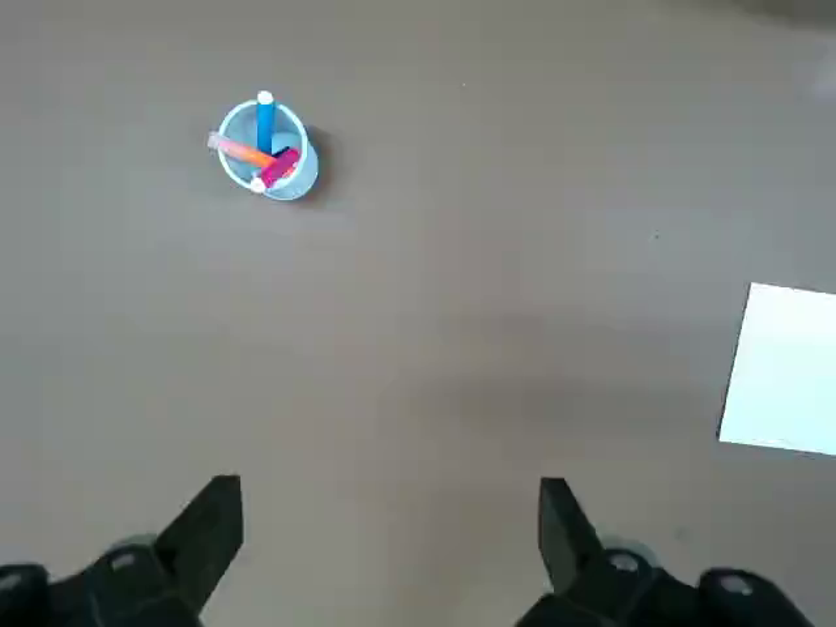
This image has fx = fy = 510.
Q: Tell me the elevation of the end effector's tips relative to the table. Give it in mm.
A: 481
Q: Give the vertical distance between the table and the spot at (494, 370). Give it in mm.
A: 0
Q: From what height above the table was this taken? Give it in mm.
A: 631
